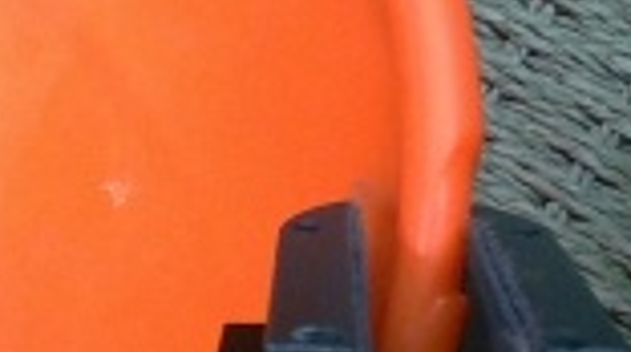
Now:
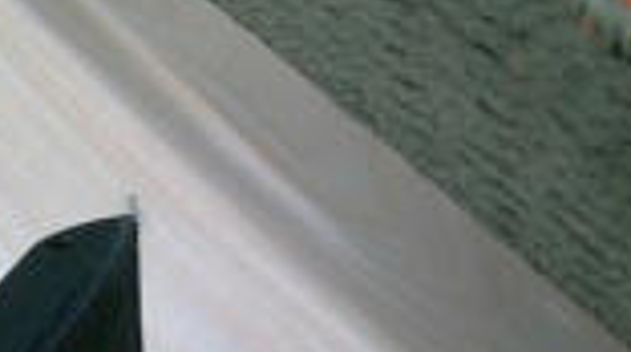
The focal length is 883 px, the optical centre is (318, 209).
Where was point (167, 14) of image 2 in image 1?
out of view
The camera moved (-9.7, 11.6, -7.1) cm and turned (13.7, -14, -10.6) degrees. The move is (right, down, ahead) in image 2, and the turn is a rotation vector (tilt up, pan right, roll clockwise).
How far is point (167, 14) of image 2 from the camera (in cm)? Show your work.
In image 1: out of view, so can't triangulate
Estimated depth ≈ 29.0 cm
